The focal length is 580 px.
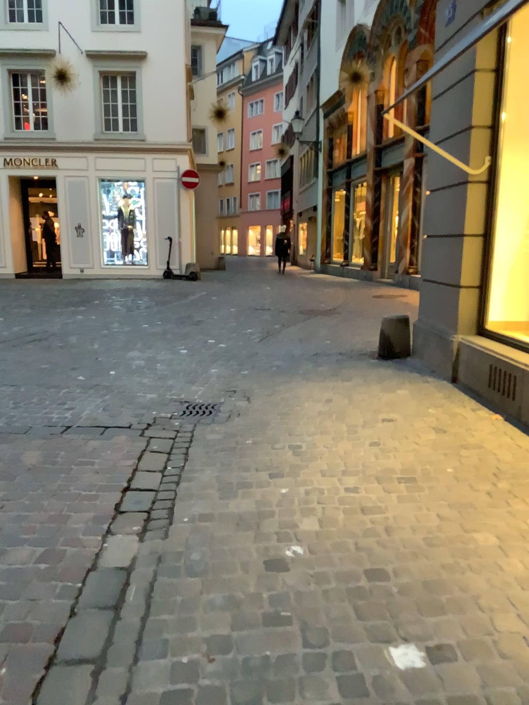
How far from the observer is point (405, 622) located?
1867mm

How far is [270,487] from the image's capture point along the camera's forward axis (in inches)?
115

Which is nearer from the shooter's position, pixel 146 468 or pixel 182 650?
pixel 182 650

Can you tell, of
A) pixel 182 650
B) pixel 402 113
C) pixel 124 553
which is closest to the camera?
pixel 182 650

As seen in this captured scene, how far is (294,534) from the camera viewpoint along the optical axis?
2.45 m

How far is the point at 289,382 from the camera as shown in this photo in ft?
15.9

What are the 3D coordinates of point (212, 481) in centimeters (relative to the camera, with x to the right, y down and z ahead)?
(-27, 71, 302)

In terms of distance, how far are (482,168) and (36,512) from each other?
154 inches

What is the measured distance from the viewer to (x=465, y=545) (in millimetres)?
2295

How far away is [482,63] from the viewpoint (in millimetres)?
4430

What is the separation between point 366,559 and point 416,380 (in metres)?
2.78

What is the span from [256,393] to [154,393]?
0.80 metres

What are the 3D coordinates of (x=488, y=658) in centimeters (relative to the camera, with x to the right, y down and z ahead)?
(66, 92, 169)

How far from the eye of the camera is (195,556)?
231 centimetres

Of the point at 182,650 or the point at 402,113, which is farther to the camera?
the point at 402,113

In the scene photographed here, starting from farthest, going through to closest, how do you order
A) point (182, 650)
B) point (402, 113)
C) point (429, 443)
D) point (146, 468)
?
point (402, 113)
point (429, 443)
point (146, 468)
point (182, 650)

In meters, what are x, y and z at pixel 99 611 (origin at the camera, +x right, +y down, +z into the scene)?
(-0.56, 0.91, 1.97)

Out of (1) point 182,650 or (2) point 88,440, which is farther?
(2) point 88,440

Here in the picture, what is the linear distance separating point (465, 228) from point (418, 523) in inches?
114

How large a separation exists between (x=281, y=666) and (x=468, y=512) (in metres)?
1.23

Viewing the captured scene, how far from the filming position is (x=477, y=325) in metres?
4.67

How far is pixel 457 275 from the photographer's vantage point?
4754 millimetres

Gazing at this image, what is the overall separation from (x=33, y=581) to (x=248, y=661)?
895mm
